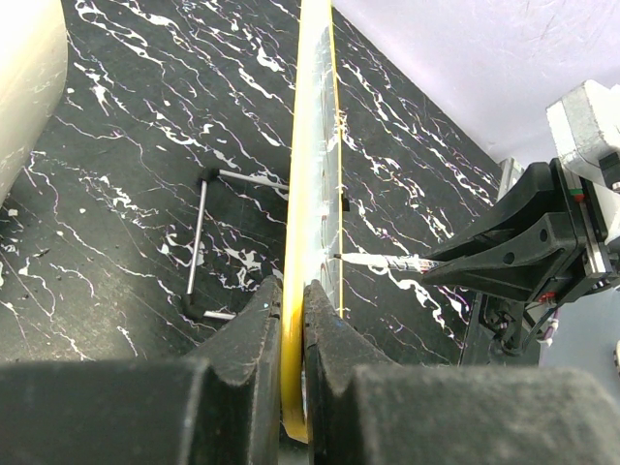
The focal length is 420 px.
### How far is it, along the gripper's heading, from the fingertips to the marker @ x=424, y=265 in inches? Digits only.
4.3

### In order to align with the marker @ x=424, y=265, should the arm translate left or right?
right

